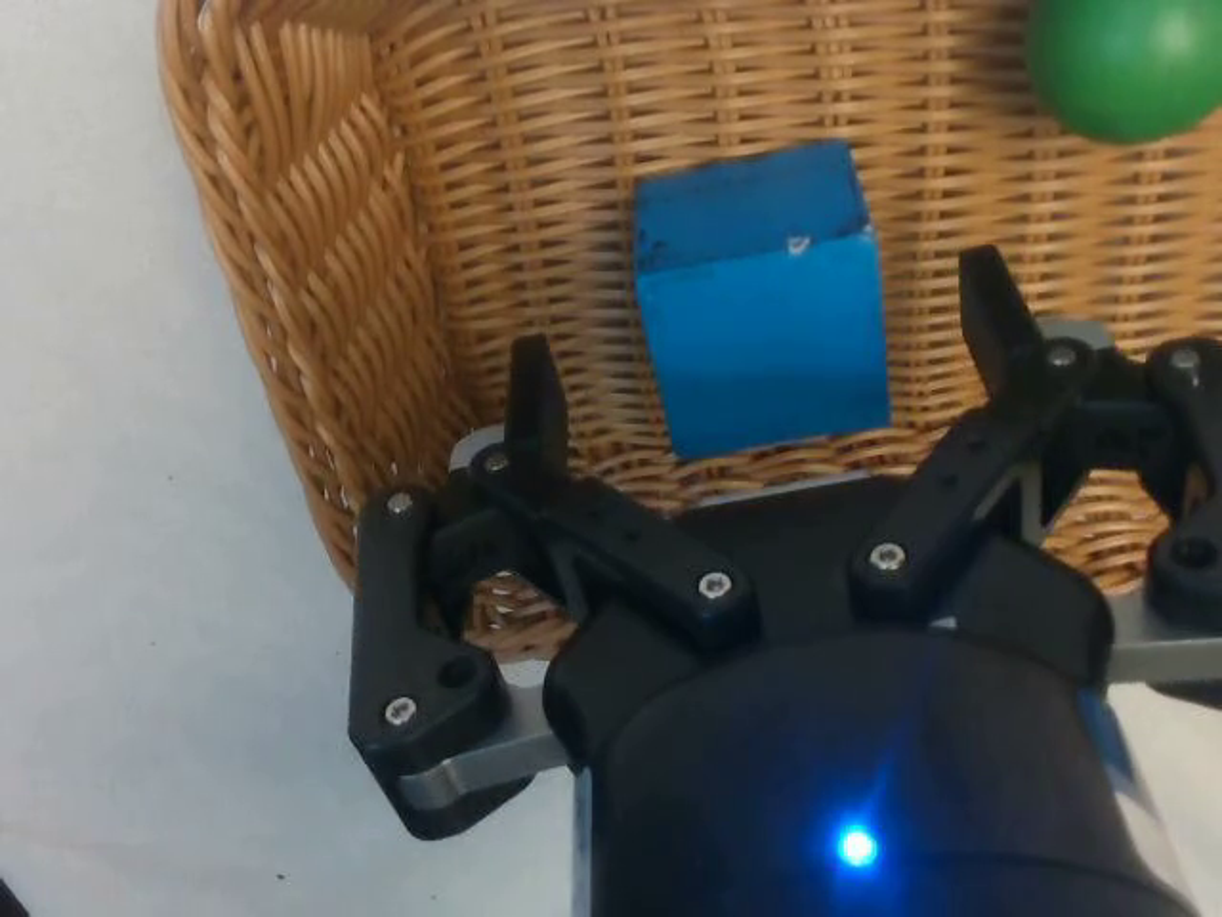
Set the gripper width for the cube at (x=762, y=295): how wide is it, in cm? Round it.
5 cm wide.
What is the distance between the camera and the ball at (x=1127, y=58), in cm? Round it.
Its depth is about 22 cm.
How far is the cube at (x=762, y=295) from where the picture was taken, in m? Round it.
That's 0.23 m.
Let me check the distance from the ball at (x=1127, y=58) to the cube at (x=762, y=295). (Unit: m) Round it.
Around 0.08 m.
